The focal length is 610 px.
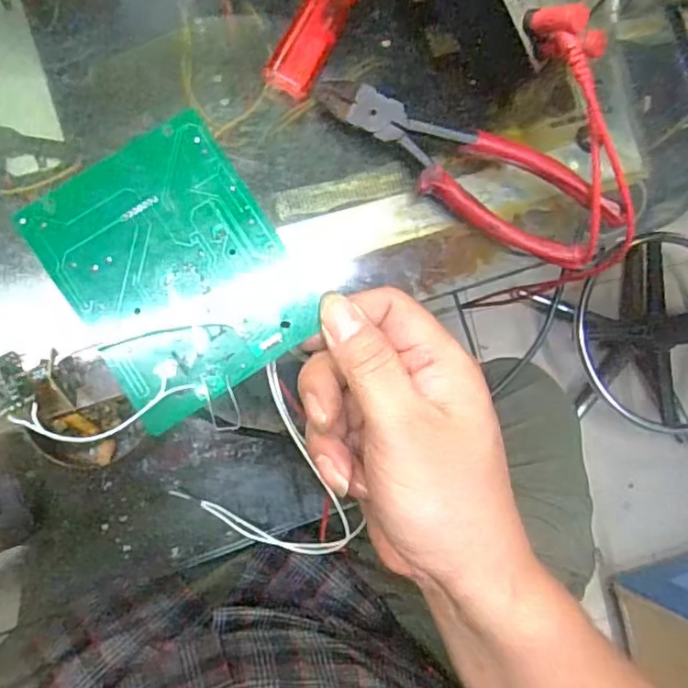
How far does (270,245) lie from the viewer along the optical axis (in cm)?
27.1

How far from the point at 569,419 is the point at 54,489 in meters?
0.466

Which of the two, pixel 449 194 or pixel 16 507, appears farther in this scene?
pixel 16 507

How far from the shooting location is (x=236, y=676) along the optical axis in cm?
34.5

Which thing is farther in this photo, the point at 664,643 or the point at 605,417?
the point at 605,417

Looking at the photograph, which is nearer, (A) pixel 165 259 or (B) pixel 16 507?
(A) pixel 165 259

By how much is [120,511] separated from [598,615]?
3.693 feet

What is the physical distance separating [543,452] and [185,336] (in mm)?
436

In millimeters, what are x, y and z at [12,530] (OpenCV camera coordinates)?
(-203, 114, 374)

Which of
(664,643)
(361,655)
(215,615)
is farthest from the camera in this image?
(664,643)

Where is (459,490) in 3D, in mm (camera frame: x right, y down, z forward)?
(45, 57, 240)

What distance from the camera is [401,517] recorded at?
24.3 centimetres

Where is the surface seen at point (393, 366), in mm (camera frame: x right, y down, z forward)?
(20, 9, 252)

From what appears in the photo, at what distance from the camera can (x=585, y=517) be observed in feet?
1.927

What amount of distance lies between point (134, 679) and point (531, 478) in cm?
38.7

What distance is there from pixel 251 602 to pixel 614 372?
1.003 meters

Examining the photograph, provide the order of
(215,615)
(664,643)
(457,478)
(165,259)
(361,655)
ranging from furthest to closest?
(664,643), (215,615), (361,655), (165,259), (457,478)

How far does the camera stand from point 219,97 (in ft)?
1.270

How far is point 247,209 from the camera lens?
0.270 metres

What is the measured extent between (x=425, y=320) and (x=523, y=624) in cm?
13.4

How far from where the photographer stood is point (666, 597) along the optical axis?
107.9cm

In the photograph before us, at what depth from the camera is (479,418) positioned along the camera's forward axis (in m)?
0.252

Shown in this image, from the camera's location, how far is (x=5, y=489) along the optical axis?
374 mm
